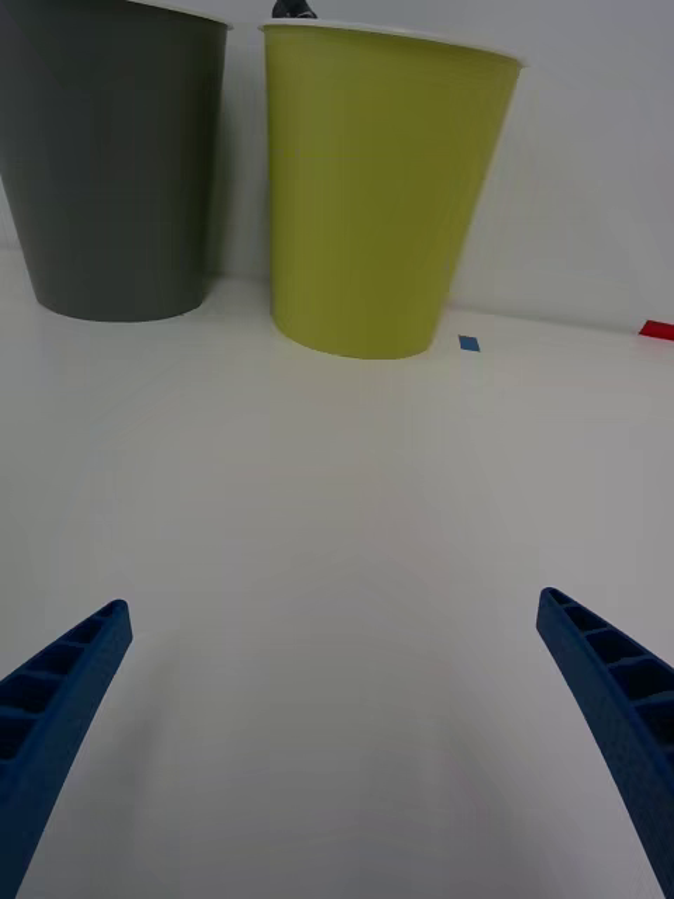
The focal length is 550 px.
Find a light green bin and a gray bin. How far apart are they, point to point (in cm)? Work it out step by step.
Light green bin: at (372, 197), depth ~ 40.1 cm
Gray bin: at (120, 169), depth ~ 41.2 cm
Offset in the image plane ~ 19.2 cm
Depth offset = 41.2 - 40.1 = 1.1 cm
Total distance = sqrt(offset in the image plane**2 + depth offset**2) = sqrt(19.2**2 + 1.1**2) = 19.2 cm
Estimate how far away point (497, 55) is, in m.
0.357
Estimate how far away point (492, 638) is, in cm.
24.3
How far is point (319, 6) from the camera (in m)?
0.484
